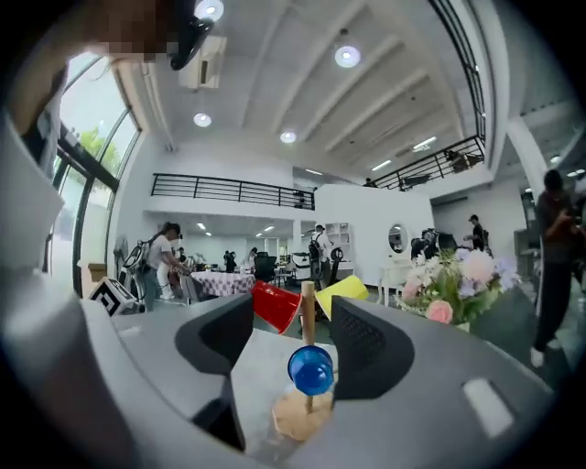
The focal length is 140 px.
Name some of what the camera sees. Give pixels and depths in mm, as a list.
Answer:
- yellow cup (346, 291): 216 mm

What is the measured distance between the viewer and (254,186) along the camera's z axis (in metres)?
4.844

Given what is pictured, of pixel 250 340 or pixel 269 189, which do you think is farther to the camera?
pixel 269 189

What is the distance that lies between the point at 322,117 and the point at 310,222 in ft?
14.144

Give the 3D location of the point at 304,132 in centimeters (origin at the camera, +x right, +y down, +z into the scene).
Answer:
(48.9, -429.7, 548.2)

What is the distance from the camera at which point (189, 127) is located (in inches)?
152.06

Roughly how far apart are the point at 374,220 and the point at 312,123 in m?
4.628

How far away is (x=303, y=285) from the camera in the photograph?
22.7 cm

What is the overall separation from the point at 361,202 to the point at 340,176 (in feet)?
12.848

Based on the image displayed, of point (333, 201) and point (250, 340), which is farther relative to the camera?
point (333, 201)

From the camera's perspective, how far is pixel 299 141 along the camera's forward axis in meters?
6.039

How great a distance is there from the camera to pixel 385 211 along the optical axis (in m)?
3.088

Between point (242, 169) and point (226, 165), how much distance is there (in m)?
0.594

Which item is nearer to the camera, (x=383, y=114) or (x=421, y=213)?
(x=421, y=213)

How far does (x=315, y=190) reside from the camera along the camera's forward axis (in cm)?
573.5

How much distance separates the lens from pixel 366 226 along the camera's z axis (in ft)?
11.508

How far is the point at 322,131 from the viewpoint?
547.2cm

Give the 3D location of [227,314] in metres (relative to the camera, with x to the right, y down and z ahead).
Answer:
(-0.038, 0.050, 0.067)
